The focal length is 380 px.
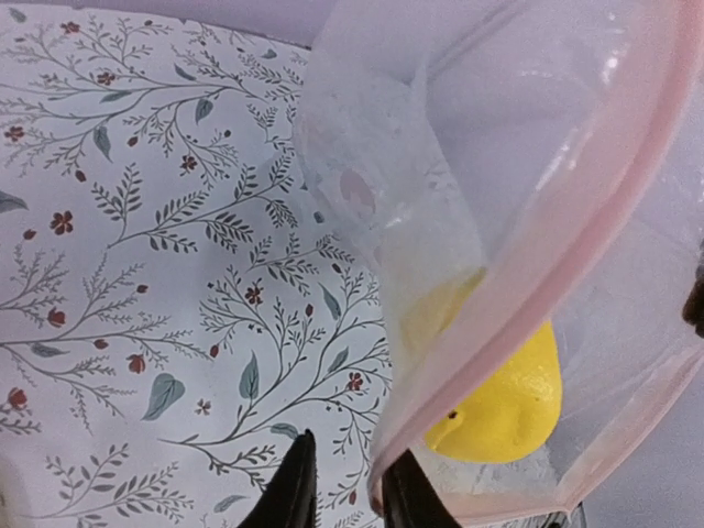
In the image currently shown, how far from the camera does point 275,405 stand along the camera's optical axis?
24.1 centimetres

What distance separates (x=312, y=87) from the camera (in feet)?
1.292

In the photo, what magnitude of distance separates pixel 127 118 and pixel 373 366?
0.931 ft

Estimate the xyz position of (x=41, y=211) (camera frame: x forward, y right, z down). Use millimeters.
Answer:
(180, -193, -30)

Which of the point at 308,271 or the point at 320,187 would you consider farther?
the point at 320,187

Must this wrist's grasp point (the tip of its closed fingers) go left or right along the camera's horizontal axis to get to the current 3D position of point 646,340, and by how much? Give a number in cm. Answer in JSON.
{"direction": "right", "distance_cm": 28.1}

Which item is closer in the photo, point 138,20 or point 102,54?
point 102,54

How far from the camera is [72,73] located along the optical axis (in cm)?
21.6

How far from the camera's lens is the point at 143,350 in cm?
19.9

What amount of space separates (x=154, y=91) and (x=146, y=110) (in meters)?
0.023

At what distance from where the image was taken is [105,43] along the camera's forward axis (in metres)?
0.243

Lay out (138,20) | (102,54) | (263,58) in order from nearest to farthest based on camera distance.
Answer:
(102,54)
(138,20)
(263,58)

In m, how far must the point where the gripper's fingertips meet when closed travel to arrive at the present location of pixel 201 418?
0.151

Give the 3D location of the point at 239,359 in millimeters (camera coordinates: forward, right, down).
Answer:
(237, -73, 67)

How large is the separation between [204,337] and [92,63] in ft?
0.794

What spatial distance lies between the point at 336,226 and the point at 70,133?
0.776 ft

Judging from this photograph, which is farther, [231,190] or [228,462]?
[231,190]

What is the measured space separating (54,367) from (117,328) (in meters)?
0.047

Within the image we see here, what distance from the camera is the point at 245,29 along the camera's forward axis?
1.277 feet

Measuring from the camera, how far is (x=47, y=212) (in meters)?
0.183

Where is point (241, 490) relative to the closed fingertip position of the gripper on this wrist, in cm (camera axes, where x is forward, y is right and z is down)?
(10.7, -6.8, 9.5)

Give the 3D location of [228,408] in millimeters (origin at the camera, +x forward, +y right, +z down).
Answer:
(219, -77, 96)

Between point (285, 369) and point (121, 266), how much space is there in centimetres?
13.2

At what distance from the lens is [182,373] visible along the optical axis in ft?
0.685

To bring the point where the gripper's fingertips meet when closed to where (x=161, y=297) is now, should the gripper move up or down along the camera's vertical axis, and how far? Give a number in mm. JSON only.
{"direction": "up", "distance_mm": 27}

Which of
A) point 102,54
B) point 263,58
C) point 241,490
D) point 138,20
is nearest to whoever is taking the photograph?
point 241,490

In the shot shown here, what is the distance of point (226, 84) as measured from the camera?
0.315m
